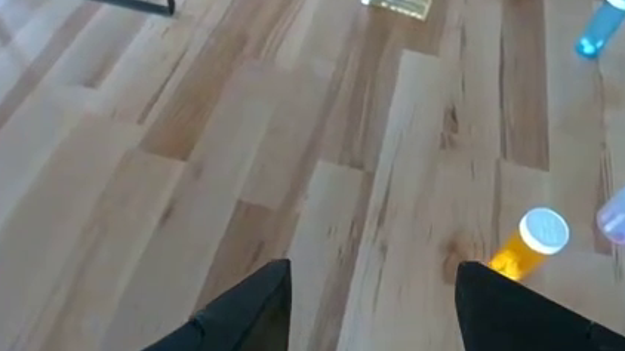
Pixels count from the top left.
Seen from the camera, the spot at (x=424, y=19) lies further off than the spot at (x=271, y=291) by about 37.1 cm.
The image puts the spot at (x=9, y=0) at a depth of 42.9 cm.
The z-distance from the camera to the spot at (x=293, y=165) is 35.1 cm.
